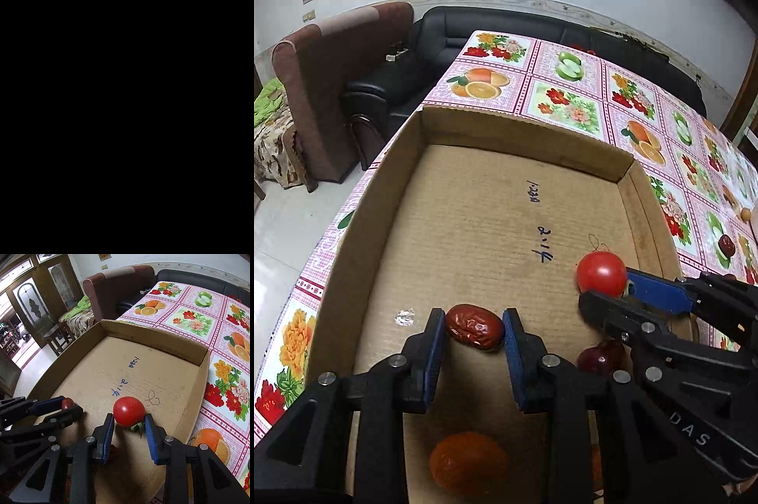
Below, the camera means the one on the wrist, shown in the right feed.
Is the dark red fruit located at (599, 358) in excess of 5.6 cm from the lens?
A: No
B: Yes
B: Yes
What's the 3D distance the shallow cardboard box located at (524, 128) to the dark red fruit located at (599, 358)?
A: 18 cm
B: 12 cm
A: 18 cm
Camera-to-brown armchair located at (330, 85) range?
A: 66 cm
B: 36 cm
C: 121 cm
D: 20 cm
A: 66 cm
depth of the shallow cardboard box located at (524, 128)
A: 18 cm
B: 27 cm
A: 18 cm
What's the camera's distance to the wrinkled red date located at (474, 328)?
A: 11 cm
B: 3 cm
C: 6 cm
A: 11 cm
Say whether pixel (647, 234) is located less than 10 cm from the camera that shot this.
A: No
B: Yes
A: No
